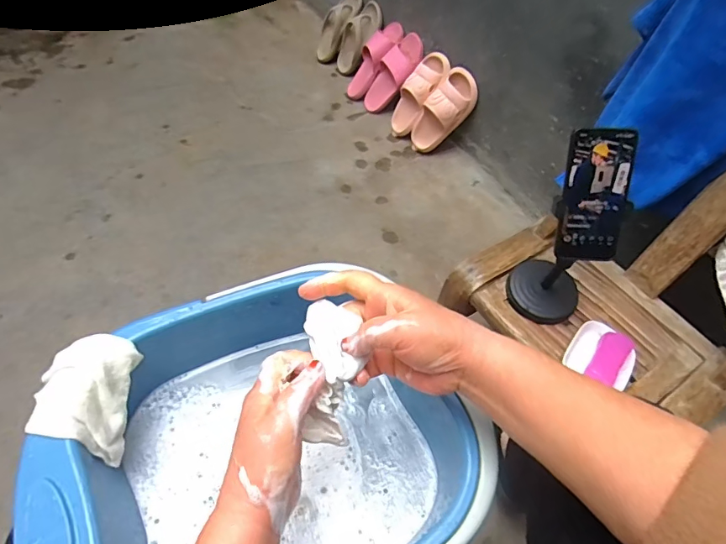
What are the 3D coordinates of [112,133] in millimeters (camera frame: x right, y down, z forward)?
(-731, -406, 1375)

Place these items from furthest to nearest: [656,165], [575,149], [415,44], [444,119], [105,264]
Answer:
[415,44], [444,119], [105,264], [656,165], [575,149]

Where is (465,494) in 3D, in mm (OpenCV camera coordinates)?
(82, 180, 381)

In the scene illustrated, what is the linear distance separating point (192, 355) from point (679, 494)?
0.47 m

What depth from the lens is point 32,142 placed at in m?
1.34

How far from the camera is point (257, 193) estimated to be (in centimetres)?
122.5

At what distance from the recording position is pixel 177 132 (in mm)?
1380

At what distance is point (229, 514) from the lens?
0.31 metres

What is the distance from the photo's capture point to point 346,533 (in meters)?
0.45

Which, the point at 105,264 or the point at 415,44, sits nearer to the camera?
the point at 105,264

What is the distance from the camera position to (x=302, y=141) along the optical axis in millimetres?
1366

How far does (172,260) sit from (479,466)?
92.2 centimetres

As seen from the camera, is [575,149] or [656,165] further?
[656,165]

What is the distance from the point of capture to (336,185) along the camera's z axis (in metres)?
1.28

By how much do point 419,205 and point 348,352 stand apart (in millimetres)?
930

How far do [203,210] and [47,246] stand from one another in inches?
14.35

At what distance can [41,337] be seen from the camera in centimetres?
94.9

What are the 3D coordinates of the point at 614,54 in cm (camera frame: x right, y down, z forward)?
(46.0, -39.7, 86.2)

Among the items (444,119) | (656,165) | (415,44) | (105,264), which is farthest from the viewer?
(415,44)

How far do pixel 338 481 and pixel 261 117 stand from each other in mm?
1206

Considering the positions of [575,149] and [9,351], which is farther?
[9,351]

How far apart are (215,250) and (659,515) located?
1011 millimetres

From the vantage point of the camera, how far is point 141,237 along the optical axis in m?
1.15
